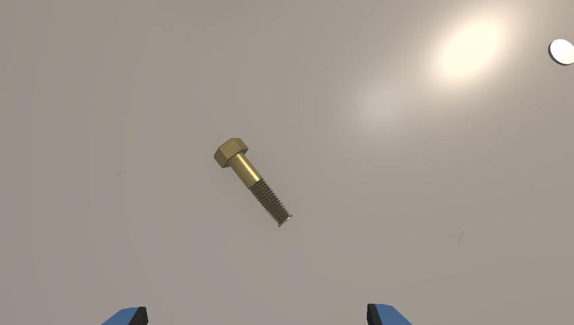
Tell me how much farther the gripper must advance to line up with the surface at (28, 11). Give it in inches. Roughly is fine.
For the fingertips to be even with the surface at (28, 11), the arm must advance 6 in.

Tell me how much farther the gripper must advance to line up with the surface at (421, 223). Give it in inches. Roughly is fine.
For the fingertips to be even with the surface at (421, 223), the arm must advance 4 in.

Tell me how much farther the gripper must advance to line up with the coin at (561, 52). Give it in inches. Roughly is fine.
For the fingertips to be even with the coin at (561, 52), the arm must advance 7 in.

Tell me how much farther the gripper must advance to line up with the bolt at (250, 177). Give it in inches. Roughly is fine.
For the fingertips to be even with the bolt at (250, 177), the arm must advance 4 in.

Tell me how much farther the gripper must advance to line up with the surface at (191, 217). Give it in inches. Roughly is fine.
For the fingertips to be even with the surface at (191, 217), the arm must advance 4 in.

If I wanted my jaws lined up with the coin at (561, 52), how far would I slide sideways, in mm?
To line the gripper up with the coin at (561, 52), it needs to move 193 mm to the right.

